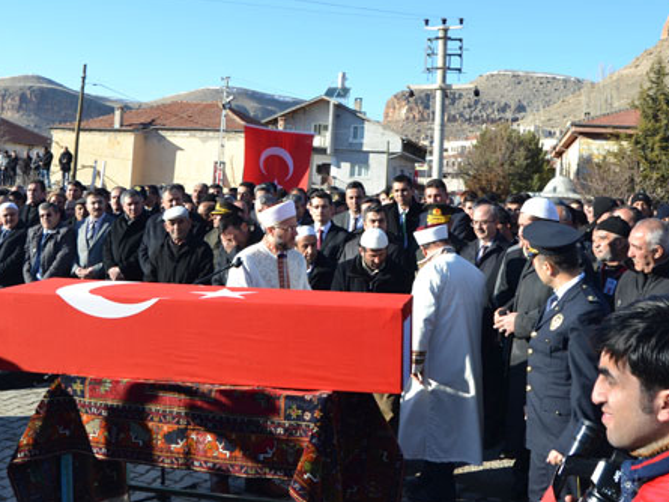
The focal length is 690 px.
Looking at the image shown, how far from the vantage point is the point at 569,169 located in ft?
156

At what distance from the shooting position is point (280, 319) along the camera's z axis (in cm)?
349

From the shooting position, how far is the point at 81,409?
398cm

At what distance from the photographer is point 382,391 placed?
3.45 metres

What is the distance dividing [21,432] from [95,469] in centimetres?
203

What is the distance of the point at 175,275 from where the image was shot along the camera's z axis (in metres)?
6.64

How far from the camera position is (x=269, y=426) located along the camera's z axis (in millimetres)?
3709

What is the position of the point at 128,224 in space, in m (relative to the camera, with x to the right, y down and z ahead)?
(-2.51, -0.32, 8.33)

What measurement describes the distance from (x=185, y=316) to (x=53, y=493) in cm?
153

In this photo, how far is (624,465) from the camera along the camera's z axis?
181 cm

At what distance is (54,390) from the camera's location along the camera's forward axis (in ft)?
13.1

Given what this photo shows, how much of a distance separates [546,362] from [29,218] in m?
9.13

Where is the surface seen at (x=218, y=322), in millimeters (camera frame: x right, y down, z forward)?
(-599, 369, 3545)

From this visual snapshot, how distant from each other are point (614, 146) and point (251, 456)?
40307mm

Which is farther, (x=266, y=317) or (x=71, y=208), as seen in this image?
(x=71, y=208)

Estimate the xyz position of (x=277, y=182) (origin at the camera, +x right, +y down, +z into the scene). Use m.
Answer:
(-1.02, -1.22, 12.25)

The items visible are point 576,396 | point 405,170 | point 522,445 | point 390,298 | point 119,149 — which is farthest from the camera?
point 405,170

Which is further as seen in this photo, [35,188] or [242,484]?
[35,188]

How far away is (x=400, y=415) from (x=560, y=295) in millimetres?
1929

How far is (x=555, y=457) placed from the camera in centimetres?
342

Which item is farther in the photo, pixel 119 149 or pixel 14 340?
pixel 119 149

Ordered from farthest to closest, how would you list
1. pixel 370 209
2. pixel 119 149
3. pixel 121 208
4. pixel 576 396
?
pixel 119 149, pixel 121 208, pixel 370 209, pixel 576 396

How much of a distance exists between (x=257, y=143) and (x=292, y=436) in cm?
885
